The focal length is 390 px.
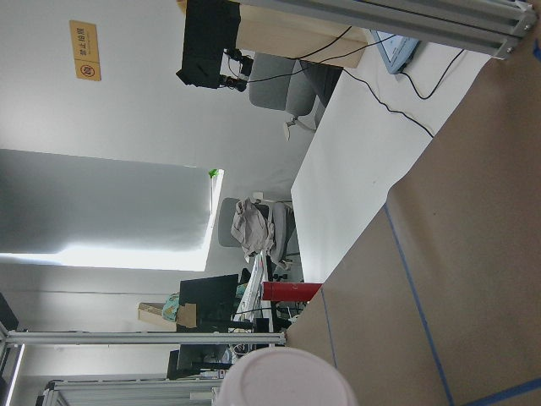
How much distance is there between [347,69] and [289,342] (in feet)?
3.15

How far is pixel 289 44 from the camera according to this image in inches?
46.47

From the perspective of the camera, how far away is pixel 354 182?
120.9 cm

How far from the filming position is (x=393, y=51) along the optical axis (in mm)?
990

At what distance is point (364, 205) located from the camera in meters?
1.14

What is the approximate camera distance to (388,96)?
3.441 feet

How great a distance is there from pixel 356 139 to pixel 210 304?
1.39 meters

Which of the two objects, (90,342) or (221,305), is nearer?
(90,342)

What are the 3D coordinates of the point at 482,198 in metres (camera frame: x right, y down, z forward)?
(0.307, -0.005, 0.570)

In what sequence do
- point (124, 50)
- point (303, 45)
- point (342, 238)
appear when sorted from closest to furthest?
1. point (303, 45)
2. point (342, 238)
3. point (124, 50)

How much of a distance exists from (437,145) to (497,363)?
34.9 cm

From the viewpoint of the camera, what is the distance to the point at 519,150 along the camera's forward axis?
1.683 ft

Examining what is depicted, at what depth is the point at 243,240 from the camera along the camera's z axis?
11.230 ft

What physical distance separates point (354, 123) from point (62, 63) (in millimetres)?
2195

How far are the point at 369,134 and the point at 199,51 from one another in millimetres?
565

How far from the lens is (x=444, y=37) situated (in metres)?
0.50

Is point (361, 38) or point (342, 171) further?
point (342, 171)

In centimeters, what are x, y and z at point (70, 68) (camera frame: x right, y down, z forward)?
(-133.4, -88.2, 259.1)

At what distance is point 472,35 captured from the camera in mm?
501

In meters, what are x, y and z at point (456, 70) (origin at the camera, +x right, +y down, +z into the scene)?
(0.378, -0.267, 0.796)

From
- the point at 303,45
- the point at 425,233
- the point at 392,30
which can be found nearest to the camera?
the point at 392,30

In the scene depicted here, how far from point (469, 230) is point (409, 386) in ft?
1.03

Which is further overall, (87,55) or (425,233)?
(87,55)
